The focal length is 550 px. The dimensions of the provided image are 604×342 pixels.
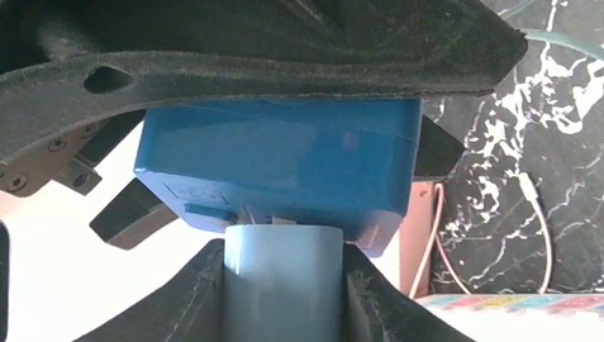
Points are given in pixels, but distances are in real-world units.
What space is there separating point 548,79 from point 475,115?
9.0 centimetres

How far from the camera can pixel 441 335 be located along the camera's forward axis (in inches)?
3.26

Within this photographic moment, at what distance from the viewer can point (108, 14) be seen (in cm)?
10.9

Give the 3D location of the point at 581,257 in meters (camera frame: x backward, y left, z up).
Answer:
(-0.394, -0.202, -0.063)

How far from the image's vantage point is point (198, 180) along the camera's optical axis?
0.113 meters

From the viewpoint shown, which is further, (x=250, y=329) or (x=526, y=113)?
(x=526, y=113)

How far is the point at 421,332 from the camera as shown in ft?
0.273

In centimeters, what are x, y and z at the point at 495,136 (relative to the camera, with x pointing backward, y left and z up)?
(-45.2, -15.9, 2.8)

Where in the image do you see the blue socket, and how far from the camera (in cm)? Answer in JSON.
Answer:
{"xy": [285, 162], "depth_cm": 11.2}

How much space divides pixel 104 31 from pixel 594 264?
381 millimetres

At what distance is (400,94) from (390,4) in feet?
0.059

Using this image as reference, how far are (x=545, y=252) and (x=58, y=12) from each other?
1.349 feet

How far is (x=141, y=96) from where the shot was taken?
11.0 centimetres

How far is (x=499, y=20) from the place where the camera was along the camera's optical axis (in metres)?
0.108

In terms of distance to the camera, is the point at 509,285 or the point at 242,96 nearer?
the point at 242,96

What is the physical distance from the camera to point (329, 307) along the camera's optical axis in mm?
113

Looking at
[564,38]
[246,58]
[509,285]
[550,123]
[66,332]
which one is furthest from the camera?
[66,332]

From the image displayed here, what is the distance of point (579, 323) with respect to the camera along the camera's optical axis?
30.6 centimetres
